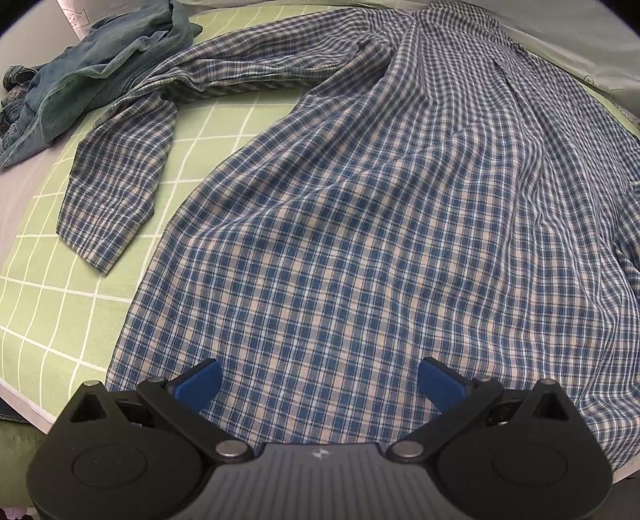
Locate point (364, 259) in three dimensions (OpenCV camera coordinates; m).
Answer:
(0.023, -0.014, 0.174)

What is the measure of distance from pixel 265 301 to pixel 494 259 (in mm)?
144

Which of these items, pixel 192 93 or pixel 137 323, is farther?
pixel 192 93

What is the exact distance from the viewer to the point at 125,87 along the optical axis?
9.98 inches

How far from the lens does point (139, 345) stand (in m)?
0.142

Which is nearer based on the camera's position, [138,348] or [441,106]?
[138,348]

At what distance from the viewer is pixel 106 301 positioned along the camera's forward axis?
0.524ft

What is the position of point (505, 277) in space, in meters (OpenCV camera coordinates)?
(0.119, -0.004, 0.171)

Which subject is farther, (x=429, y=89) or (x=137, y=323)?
(x=429, y=89)

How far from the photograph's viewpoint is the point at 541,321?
6.49 inches

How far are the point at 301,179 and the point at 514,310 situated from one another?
16.9 cm

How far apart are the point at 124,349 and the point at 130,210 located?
0.346ft

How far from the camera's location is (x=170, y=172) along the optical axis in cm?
19.8

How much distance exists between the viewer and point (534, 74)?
0.300 m

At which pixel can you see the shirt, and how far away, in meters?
[359, 224], 0.182 meters

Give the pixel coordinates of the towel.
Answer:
(100,68)

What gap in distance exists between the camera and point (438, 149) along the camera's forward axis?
20.2cm

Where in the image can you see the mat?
(52,304)

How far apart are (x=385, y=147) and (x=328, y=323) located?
0.472ft

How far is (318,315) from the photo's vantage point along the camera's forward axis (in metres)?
0.157
